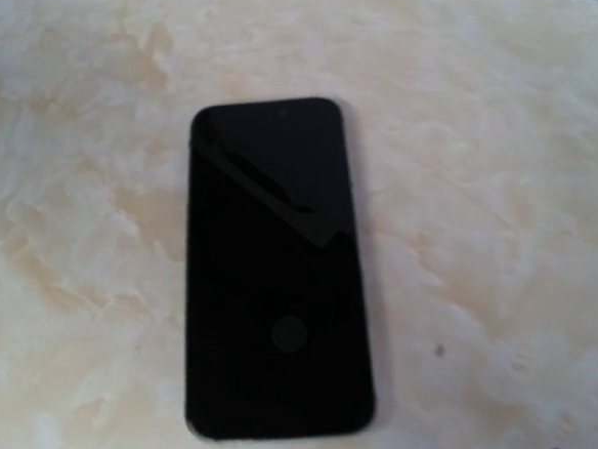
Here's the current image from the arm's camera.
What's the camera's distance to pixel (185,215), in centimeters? 23 centimeters
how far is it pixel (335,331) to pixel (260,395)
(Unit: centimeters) 4 centimeters
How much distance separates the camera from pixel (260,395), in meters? 0.18 meters
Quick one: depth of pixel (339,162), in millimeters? 223 millimeters
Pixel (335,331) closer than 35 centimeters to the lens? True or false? true
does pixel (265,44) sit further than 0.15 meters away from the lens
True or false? true
